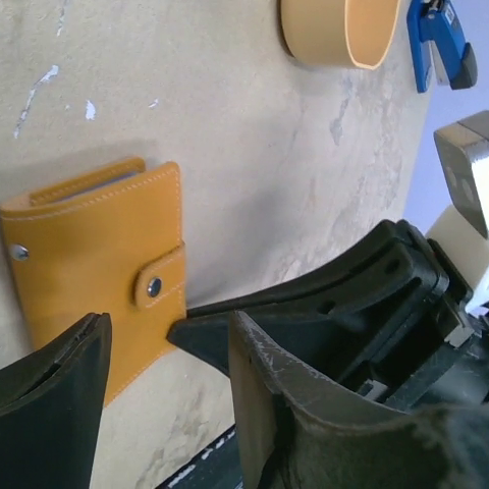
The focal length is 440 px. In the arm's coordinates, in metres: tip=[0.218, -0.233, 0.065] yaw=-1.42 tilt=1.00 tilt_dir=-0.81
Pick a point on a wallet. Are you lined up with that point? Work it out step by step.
Wallet: at (90, 228)
Going straight down, the gripper lands at: (89, 292)
Gap right in the image ≈ 0.000 m
Gap up in the image ≈ 0.026 m
Image right, in the arm's axes = (cos(yaw), sin(yaw)) = (cos(-1.42), sin(-1.42)) = (0.150, -0.989)
Image up, in the arm's axes = (-sin(yaw), cos(yaw)) = (0.989, 0.150)
Move = gap right × image right + gap up × image up = 0.000 × (0.150, -0.989) + 0.026 × (0.989, 0.150) = (0.026, 0.004) m
Target = tip + move = (0.218, -0.233) + (0.026, 0.004) = (0.244, -0.229) m
Distance to move = √(0.026² + 0.004²) = 0.026 m
Lined up (within 0.02 m)? 0.026 ≥ 0.02, so no
